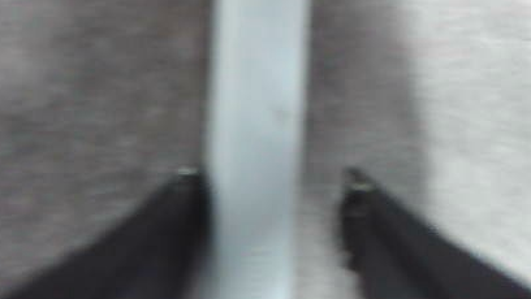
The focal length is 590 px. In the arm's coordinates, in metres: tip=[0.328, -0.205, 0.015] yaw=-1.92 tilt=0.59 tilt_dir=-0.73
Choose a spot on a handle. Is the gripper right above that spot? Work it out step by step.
Handle: at (262, 82)
Going straight down, the gripper lands at: (271, 189)
Offset right in the image ≈ -0.007 m
Offset up in the image ≈ 0.021 m
Image right, in the arm's axes = (cos(yaw), sin(yaw)) = (cos(-1.92), sin(-1.92)) = (-0.342, -0.940)
Image up, in the arm's axes = (-sin(yaw), cos(yaw)) = (0.940, -0.342)
Move = offset right × image right + offset up × image up = -0.007 × (-0.342, -0.940) + 0.021 × (0.940, -0.342) = (0.022, -0.001) m
Target = tip + move = (0.328, -0.205) + (0.022, -0.001) = (0.350, -0.206) m
Length of the move = √(0.022² + (-0.001)²) = 0.022 m
Lined up (within 0.02 m)? 0.022 ≥ 0.02, so no
